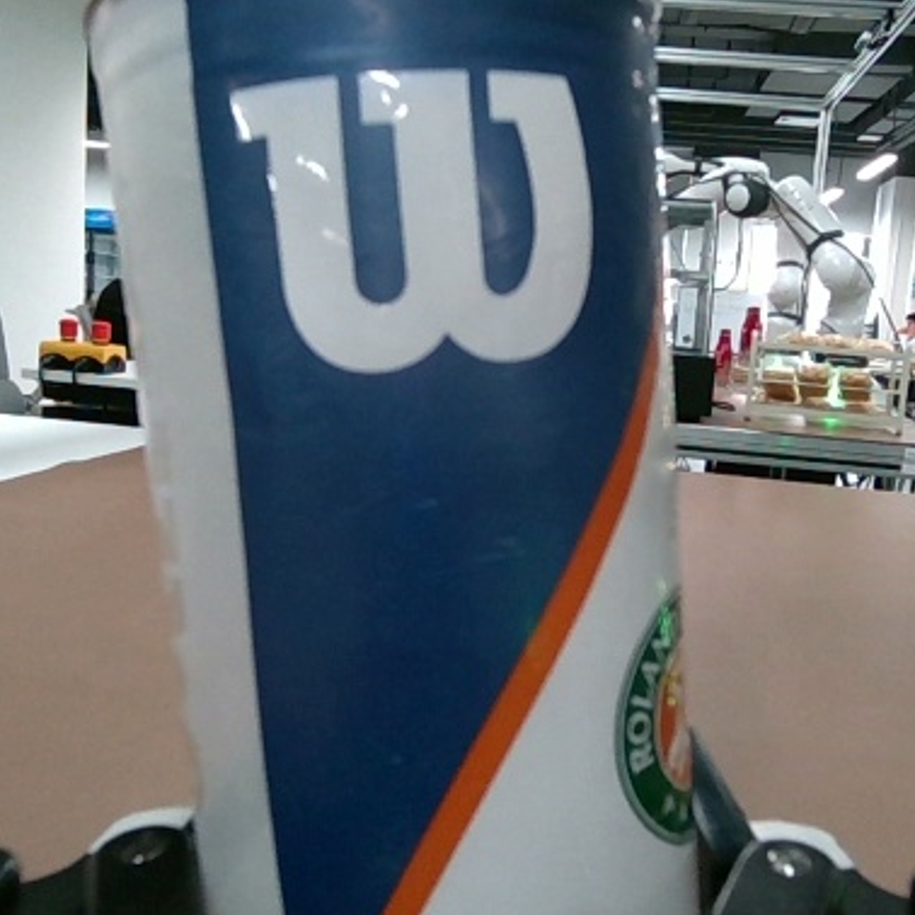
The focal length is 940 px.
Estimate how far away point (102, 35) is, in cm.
9.6
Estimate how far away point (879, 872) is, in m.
0.315
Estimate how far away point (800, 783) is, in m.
0.374
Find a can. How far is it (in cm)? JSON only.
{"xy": [378, 95], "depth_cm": 8.9}
